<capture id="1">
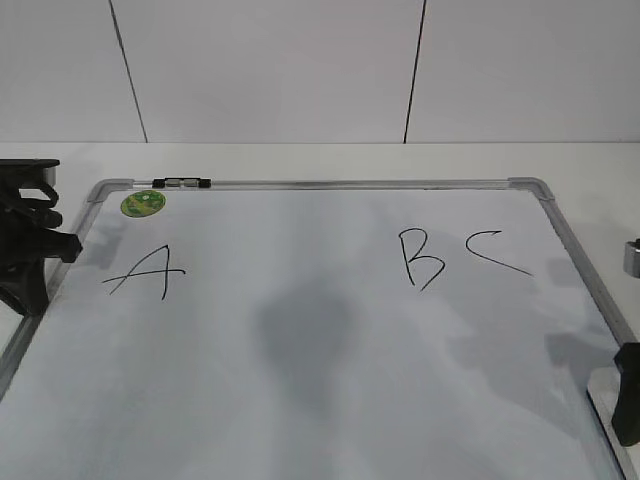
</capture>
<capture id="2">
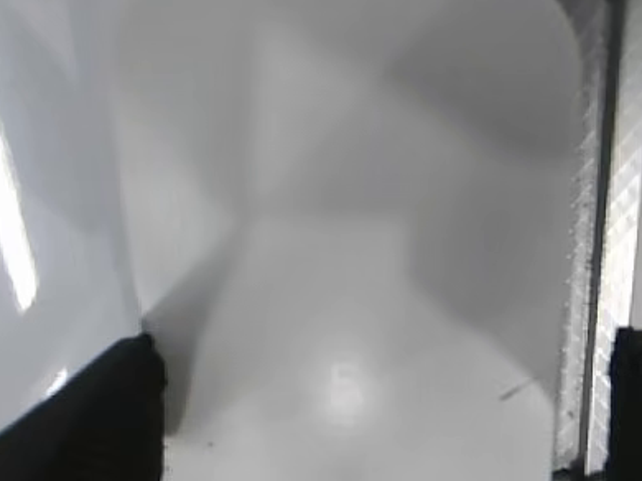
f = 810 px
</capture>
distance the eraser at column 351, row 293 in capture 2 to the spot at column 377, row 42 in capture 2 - 3.5 cm.
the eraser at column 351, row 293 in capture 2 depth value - 11.3 cm.
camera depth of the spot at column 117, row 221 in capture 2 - 15.4 cm.
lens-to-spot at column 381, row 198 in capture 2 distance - 10.6 cm.
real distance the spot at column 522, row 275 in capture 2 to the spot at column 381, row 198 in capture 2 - 2.2 cm.
